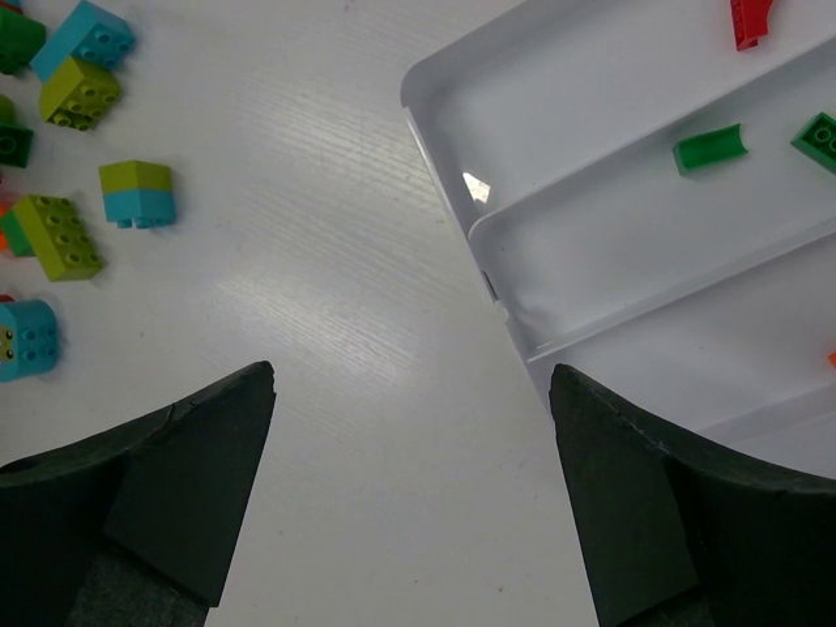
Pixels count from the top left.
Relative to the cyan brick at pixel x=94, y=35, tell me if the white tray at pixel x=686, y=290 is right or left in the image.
right
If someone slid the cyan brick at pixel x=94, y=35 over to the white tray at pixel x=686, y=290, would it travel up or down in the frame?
down
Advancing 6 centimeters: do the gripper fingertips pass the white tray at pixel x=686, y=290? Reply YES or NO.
NO
